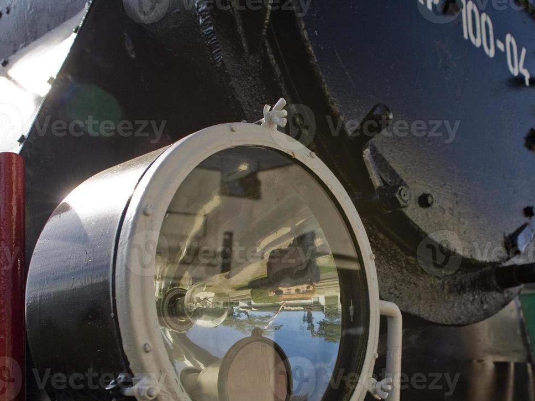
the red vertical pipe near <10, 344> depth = 122 cm
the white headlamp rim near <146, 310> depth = 105 cm
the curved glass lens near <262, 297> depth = 136 cm
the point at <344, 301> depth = 137 cm
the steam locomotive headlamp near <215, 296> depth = 131 cm
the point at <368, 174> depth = 162 cm
